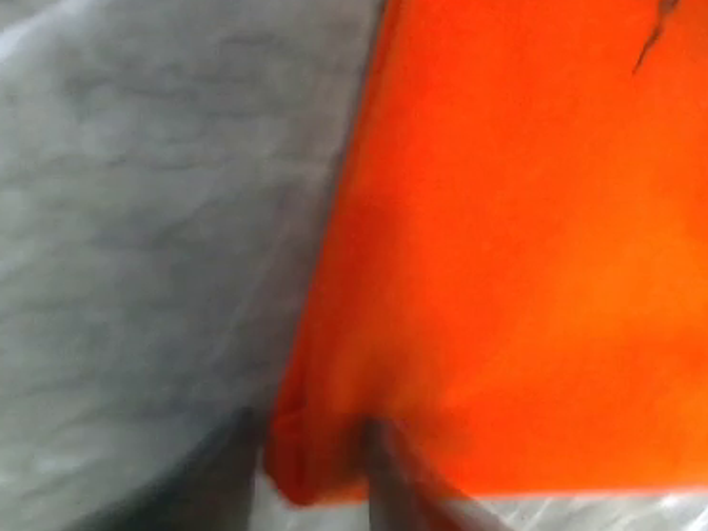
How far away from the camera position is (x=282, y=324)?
143 millimetres

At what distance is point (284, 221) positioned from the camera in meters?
0.135

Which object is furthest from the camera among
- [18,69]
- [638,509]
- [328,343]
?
[638,509]

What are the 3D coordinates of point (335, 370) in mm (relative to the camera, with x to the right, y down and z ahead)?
(-3, 19, 136)

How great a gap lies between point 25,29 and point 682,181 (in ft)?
0.398

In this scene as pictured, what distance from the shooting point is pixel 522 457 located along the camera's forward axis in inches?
6.46

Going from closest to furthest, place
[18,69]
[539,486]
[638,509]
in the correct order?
[18,69] → [539,486] → [638,509]

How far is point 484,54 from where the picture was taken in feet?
0.411

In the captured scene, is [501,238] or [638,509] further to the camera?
[638,509]

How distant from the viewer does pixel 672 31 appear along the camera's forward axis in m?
0.137

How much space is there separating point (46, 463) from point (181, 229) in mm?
51

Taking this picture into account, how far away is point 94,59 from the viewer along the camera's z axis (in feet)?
0.363

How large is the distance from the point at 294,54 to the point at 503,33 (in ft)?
0.112

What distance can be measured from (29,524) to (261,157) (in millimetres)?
82

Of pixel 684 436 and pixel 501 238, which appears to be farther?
pixel 684 436

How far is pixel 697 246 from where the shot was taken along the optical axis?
16.0 cm

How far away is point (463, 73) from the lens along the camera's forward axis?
126 millimetres

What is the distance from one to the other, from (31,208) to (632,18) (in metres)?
0.104

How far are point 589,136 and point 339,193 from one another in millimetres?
47

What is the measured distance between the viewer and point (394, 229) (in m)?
0.133

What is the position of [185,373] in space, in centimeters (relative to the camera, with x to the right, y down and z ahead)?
(-3.2, 2.0, 13.8)

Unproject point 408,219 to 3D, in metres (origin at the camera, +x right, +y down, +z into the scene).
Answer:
(0.009, -0.008, 0.132)

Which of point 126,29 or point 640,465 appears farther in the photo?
point 640,465
